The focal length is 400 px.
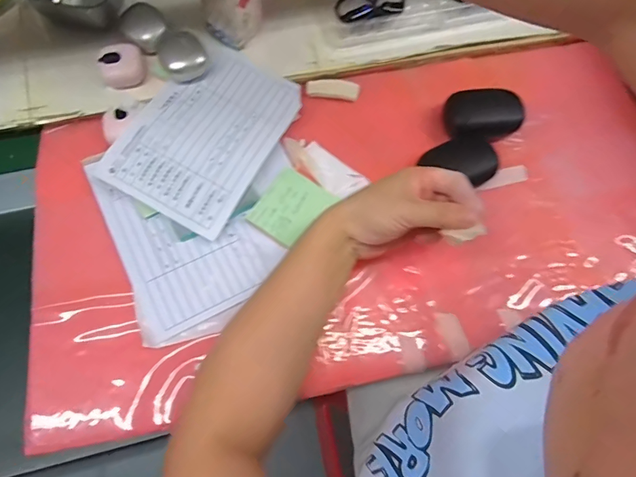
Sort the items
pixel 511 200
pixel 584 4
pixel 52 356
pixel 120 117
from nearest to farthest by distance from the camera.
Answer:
1. pixel 584 4
2. pixel 52 356
3. pixel 120 117
4. pixel 511 200

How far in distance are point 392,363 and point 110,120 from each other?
15.08 inches

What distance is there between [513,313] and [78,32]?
0.560 m

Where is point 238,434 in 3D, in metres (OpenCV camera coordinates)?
(-0.059, 0.144, 0.289)

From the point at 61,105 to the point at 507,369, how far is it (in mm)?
494

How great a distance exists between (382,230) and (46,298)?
1.037 ft

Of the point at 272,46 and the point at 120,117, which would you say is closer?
the point at 120,117

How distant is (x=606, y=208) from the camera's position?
473 mm

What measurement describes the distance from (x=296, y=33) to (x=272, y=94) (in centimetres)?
10.2

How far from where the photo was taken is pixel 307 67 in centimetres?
48.2

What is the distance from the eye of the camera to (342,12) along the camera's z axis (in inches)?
18.81

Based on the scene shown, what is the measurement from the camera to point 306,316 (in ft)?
1.137

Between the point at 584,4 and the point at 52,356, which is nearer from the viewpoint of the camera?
the point at 584,4

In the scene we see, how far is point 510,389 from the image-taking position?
0.810ft

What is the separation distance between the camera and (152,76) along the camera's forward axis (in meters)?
0.441

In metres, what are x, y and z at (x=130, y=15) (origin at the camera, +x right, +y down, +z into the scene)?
(-0.219, -0.259, 0.441)

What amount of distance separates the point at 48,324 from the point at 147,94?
0.862ft

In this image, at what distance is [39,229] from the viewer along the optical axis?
38.1 centimetres

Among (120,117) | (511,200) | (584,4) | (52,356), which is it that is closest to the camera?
(584,4)

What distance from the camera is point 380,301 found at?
0.403 meters

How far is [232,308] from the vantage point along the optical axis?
37.6 centimetres

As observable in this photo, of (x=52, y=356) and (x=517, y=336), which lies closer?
(x=517, y=336)

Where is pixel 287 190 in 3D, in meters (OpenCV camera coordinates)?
(-0.033, -0.051, 0.417)
